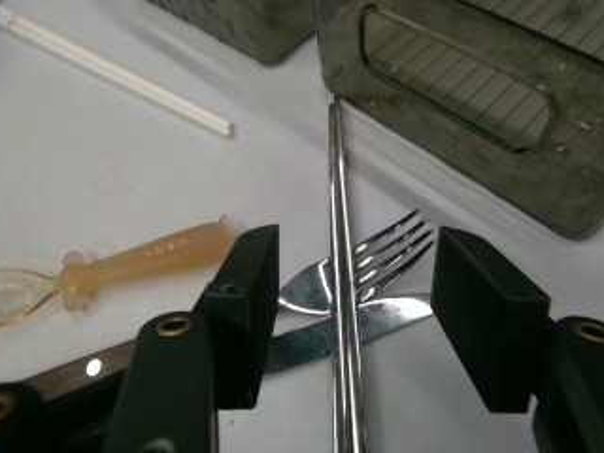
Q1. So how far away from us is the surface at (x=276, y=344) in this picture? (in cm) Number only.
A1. 15.9

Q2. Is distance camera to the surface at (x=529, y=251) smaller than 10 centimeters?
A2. No

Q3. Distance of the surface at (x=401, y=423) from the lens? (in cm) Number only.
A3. 14.1

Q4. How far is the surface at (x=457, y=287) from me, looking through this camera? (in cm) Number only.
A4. 8.9

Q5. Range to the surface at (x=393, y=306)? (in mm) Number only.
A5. 162

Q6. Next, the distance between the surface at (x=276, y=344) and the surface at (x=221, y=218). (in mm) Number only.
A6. 59

